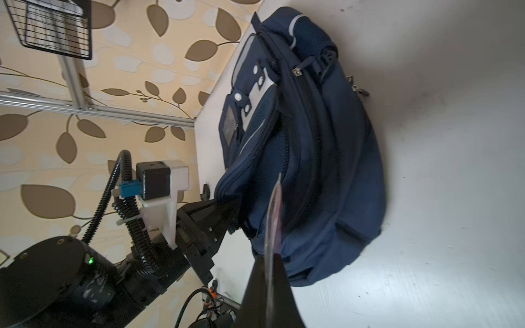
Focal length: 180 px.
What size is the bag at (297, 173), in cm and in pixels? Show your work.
Actual size ≈ 43.5 cm
Opposite edges: (243, 46), (339, 270)
Size in the image = sqrt((339 - 243)^2 + (270 - 46)^2) = 244 px
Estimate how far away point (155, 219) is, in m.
0.217
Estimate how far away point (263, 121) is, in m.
0.258
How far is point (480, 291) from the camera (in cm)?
17.7
